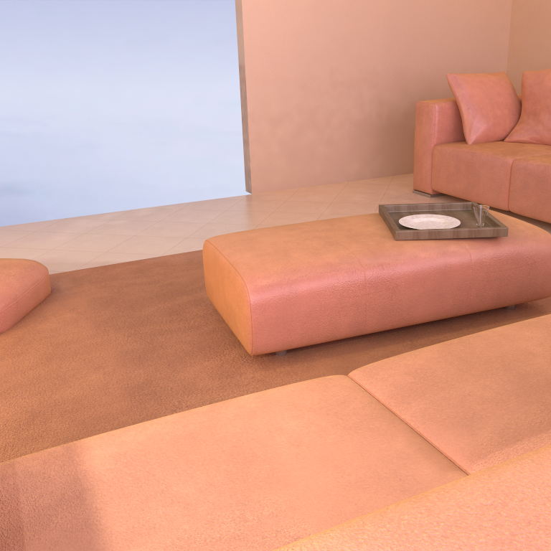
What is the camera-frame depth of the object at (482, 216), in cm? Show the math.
Edges: (477, 203), (477, 227)
Actual size across the view ≈ 9.0 cm
Size in pixels = 227 − 203 = 24 px
Focal length ≈ 640 px
Distance from the camera = focal length × actual size / size in pixels = 640 × 9.0 / 24 = 240.0 cm
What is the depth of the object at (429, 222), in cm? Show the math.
Edges: (398, 221), (460, 221)
Actual size across the view ≈ 24.4 cm
Size in pixels = 460 − 398 = 62 px
Distance from the camera = focal length × actual size / size in pixels = 640 × 24.4 / 62 = 251.9 cm
